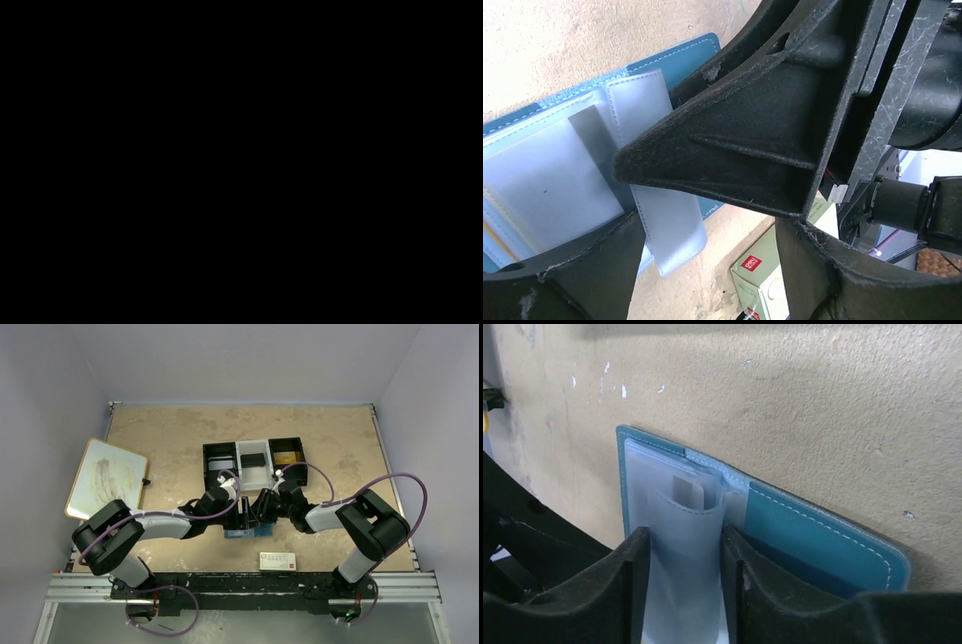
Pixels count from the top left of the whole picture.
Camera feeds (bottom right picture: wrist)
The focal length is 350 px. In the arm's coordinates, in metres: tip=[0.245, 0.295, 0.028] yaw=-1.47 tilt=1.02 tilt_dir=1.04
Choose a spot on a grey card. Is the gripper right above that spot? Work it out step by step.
Grey card: pixel (687, 492)
Where the gripper would land: (685, 532)
Offset right in the picture ≈ -0.005 m
Offset up in the picture ≈ 0.016 m
Picture right, in the arm's axes = (cos(yaw), sin(yaw)) = (cos(-1.47), sin(-1.47)) = (0.101, -0.995)
Picture up, in the arm's axes = (-sin(yaw), cos(yaw)) = (0.995, 0.101)
Move = offset right × picture right + offset up × picture up = -0.005 × (0.101, -0.995) + 0.016 × (0.995, 0.101) = (0.015, 0.007) m
Goal = tip + move = (0.245, 0.295) + (0.015, 0.007) = (0.260, 0.302) m
Length of the move = √(0.015² + 0.007²) = 0.017 m
Lined up (within 0.02 m)? 0.017 < 0.02, so yes
